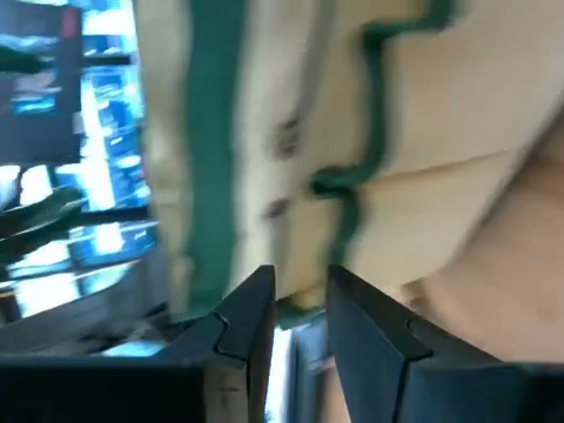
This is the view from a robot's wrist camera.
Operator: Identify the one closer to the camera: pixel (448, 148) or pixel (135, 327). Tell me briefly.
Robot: The nearer one is pixel (448, 148).
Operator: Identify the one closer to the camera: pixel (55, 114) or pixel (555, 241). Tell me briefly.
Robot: The nearer one is pixel (555, 241).
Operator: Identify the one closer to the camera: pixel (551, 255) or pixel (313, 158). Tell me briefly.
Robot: The nearer one is pixel (313, 158).
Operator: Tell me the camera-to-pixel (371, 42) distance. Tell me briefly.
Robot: Estimated at 9.8 cm.
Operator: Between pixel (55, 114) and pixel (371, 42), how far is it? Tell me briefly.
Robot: Around 97.0 cm, point to point.
